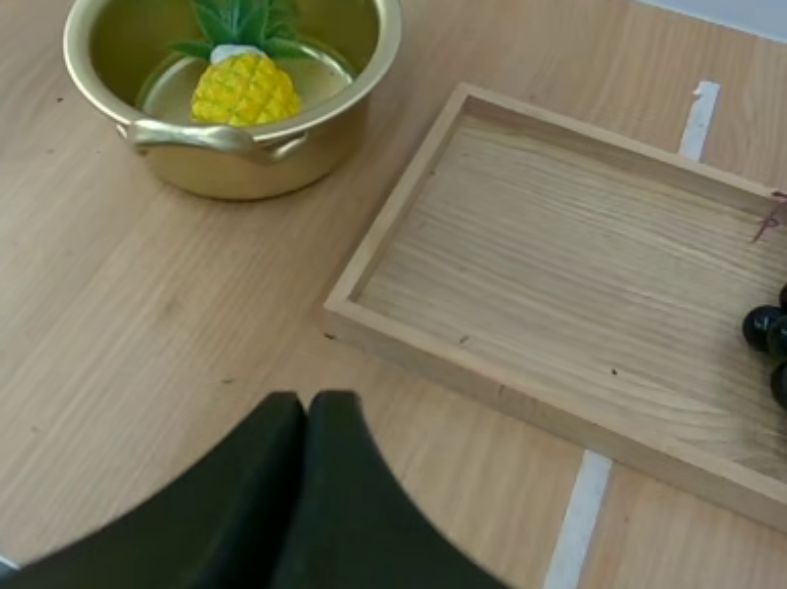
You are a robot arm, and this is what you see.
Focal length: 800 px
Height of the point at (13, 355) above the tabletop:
0 millimeters
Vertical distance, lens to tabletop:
327 millimeters
